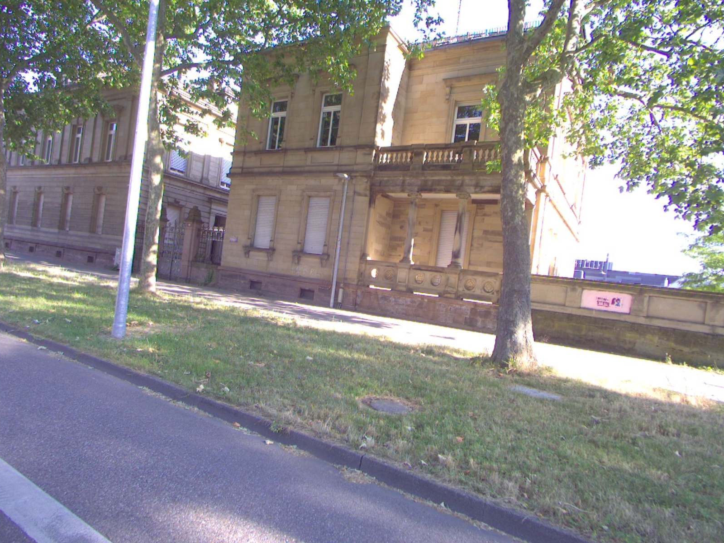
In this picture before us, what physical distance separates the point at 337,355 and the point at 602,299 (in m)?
8.37

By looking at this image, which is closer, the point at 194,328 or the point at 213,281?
the point at 194,328

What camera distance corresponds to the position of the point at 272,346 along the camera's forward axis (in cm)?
717

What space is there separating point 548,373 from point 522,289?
1.37 meters

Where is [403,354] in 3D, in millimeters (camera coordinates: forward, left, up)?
(8023, -755, -1433)

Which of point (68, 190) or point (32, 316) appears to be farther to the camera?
point (68, 190)

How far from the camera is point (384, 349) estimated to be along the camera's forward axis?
8.12 metres

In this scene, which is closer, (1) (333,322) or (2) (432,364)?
(2) (432,364)

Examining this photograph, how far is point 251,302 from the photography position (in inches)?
570

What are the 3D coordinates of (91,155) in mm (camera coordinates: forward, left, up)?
(25006, 15264, 6283)

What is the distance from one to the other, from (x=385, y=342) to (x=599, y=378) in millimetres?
3831

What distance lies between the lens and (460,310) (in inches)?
535

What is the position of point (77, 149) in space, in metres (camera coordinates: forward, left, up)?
(26.61, 17.13, 7.06)

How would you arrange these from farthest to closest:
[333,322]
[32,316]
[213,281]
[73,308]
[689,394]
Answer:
1. [213,281]
2. [333,322]
3. [73,308]
4. [32,316]
5. [689,394]

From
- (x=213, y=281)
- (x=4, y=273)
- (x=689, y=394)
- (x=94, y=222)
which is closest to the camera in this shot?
(x=689, y=394)

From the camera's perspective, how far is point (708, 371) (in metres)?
10.2

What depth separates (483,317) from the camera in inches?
519

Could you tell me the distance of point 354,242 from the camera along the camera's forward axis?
15.6 metres

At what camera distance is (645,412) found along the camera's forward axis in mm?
5890

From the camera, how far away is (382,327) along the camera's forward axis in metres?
11.6

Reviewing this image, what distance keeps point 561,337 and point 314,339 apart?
749 centimetres

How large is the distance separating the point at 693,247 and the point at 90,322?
19743 mm

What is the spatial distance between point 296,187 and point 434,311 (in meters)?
7.17
